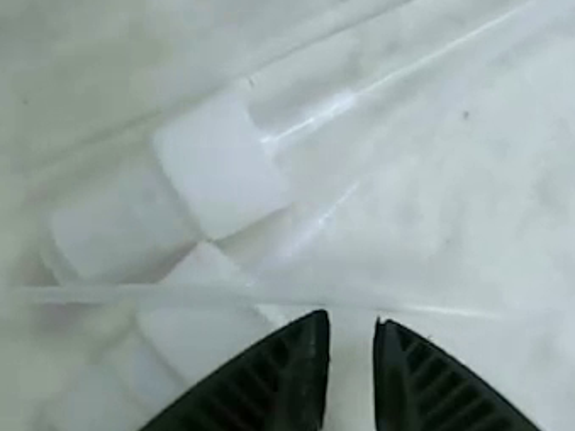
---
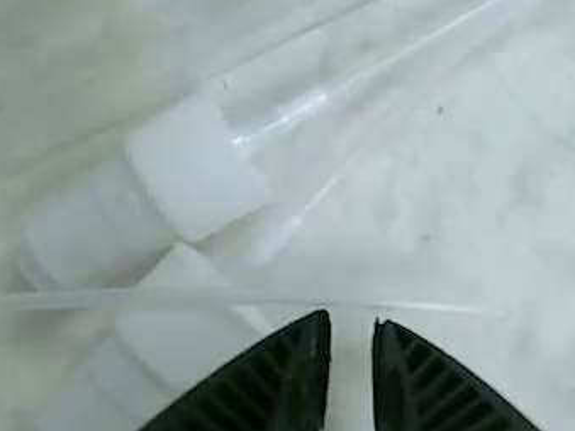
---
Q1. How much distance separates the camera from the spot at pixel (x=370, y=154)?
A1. 16.1 cm.

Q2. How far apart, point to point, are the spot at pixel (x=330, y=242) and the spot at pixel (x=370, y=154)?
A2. 2.0 cm.

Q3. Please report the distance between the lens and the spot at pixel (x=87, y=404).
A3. 14.8 cm.

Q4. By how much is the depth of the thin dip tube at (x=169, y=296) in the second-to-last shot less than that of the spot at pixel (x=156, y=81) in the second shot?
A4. 2.6 cm.

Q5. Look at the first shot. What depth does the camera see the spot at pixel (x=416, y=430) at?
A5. 10.4 cm.

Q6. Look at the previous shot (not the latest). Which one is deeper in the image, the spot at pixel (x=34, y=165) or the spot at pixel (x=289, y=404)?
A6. The spot at pixel (x=34, y=165).

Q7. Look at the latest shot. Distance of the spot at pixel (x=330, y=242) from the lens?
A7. 15.9 cm.

